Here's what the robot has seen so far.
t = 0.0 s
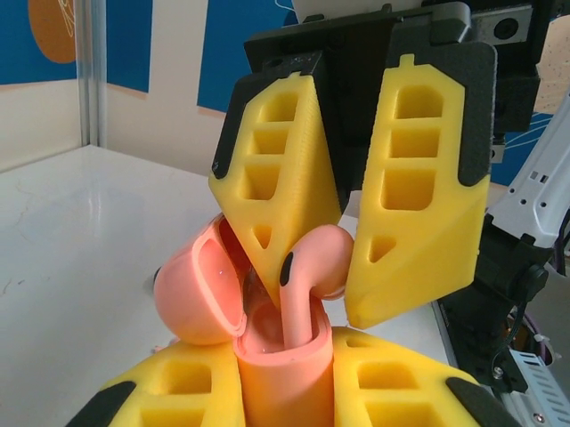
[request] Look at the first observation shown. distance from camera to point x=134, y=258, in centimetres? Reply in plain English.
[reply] Approximately 44.8cm.
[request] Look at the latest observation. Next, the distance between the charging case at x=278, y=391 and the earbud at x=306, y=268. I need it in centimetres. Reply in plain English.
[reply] Approximately 2.5cm.
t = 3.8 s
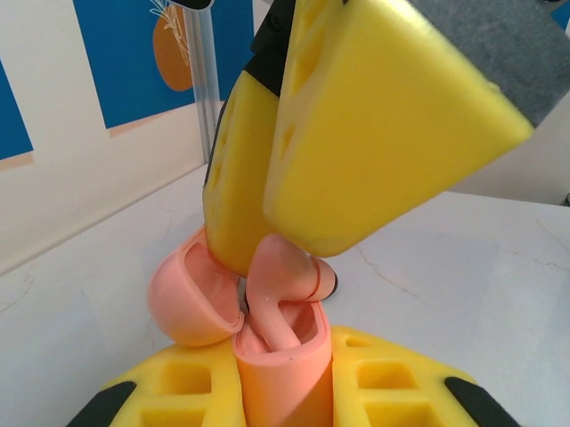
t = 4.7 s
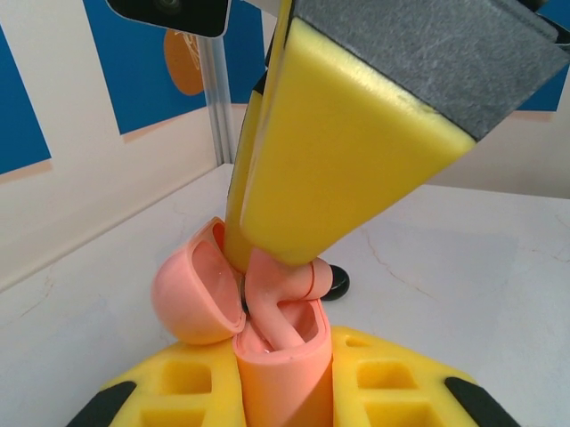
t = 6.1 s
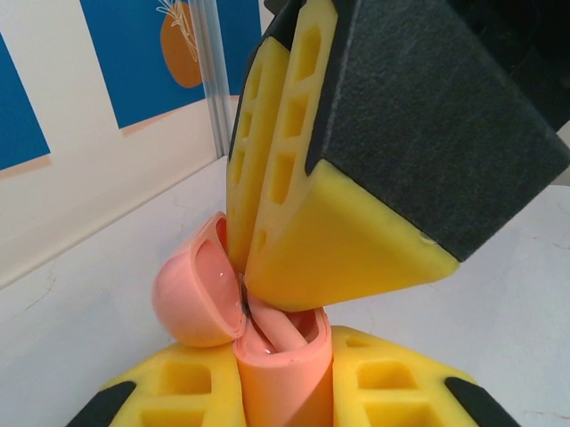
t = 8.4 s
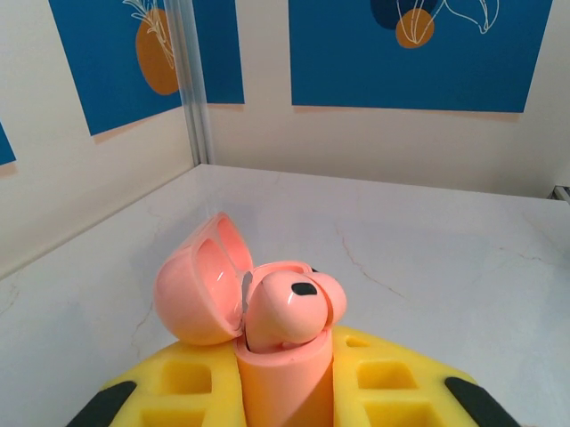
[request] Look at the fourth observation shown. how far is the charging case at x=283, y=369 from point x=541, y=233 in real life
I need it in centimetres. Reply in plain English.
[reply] Roughly 49.7cm in a straight line.
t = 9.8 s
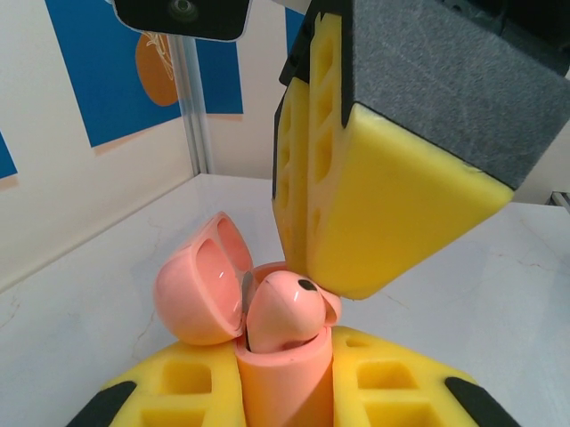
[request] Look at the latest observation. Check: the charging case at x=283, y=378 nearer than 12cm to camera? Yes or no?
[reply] Yes
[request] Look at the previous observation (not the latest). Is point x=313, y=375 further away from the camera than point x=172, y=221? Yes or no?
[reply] No
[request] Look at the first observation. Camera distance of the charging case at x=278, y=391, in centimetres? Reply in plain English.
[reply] 6.6cm from the camera.
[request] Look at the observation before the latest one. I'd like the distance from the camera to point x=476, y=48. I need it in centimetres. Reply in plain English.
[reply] Approximately 56.8cm.
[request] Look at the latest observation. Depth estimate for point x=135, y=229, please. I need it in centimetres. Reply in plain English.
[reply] 58.8cm, roughly.
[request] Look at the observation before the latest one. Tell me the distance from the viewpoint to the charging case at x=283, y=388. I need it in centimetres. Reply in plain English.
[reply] About 6.8cm.
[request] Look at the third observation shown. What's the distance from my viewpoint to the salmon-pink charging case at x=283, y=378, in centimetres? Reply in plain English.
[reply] The camera is 6.5cm from the salmon-pink charging case at x=283, y=378.
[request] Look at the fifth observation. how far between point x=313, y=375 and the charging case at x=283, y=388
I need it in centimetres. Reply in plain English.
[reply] Around 0.6cm.
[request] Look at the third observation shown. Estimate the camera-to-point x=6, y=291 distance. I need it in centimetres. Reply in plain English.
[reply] It's about 43.4cm away.
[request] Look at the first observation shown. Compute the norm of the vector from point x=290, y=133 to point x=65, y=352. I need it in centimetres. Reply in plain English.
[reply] 32.8cm or so.
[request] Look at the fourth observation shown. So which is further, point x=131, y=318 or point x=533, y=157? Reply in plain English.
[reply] That would be point x=131, y=318.
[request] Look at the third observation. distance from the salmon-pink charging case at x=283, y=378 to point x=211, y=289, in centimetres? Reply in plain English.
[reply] 2.4cm
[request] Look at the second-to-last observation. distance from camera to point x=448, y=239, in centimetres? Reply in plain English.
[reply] Point x=448, y=239 sits about 47.7cm away.
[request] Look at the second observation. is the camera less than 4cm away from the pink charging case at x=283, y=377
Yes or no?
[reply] No
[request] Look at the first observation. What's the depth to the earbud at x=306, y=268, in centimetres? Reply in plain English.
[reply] 7.6cm, roughly.
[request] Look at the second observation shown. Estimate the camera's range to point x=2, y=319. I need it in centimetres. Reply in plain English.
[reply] It's about 37.0cm away.
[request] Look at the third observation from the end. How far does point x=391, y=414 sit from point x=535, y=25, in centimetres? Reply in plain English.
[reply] That's roughly 7.5cm.
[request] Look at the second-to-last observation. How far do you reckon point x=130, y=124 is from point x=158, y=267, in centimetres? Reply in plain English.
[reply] That's roughly 33.5cm.
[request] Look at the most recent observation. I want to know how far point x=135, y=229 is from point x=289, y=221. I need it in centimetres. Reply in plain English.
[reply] I'd say 55.1cm.
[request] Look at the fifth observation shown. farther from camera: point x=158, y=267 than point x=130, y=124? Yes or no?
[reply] No
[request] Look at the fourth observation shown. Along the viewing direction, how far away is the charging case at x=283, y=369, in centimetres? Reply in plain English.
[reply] Maybe 7.1cm.
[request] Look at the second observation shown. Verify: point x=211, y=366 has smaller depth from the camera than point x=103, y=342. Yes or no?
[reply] Yes
